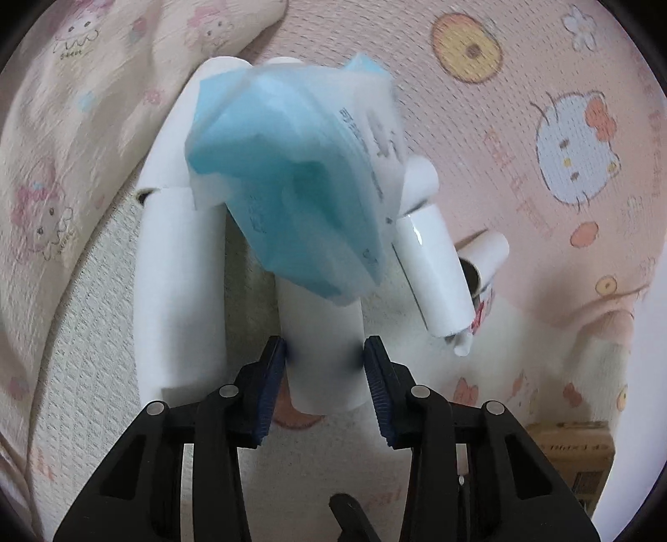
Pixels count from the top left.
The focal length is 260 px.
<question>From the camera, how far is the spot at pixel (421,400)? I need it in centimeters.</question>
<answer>The spot at pixel (421,400) lies at roughly 7.1 cm from the camera.</answer>
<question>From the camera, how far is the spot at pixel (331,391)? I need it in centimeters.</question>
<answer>The spot at pixel (331,391) lies at roughly 11.0 cm from the camera.</answer>
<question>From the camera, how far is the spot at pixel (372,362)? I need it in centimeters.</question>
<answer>The spot at pixel (372,362) lies at roughly 9.9 cm from the camera.</answer>
